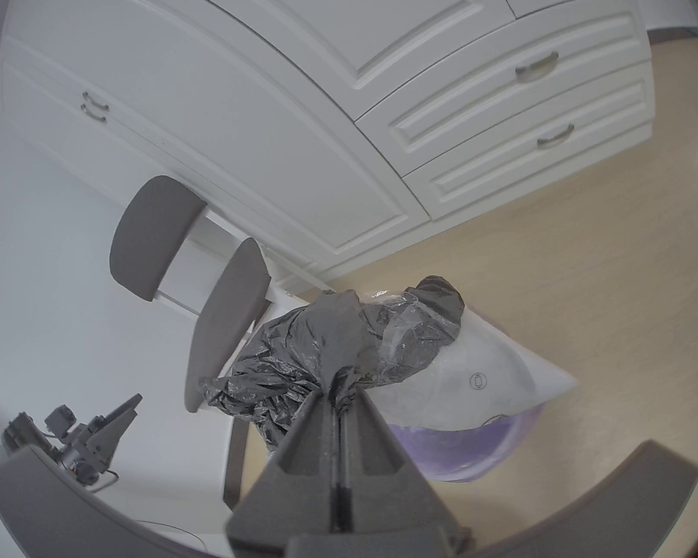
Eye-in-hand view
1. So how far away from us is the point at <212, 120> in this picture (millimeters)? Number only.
397
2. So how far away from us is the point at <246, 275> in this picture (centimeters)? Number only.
45
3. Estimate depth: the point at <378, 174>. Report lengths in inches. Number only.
21
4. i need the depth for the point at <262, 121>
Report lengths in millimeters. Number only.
412
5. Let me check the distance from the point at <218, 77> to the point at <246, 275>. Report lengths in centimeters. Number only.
43
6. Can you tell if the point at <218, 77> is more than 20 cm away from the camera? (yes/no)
Yes.
